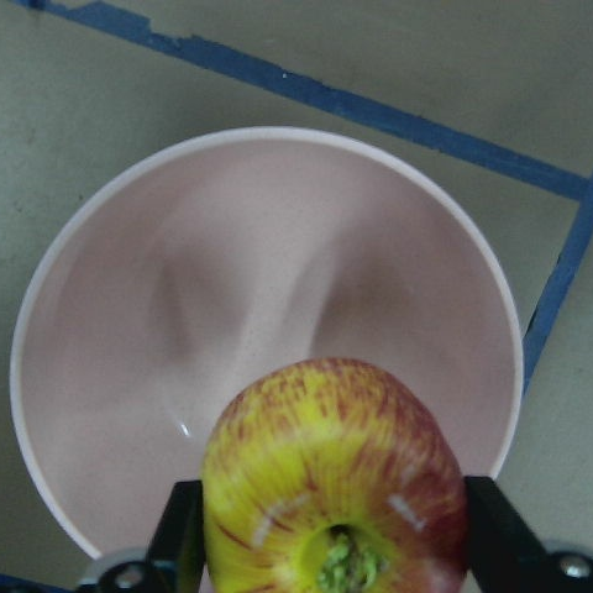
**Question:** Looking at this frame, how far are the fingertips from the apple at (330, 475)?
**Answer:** 1.4in in a straight line.

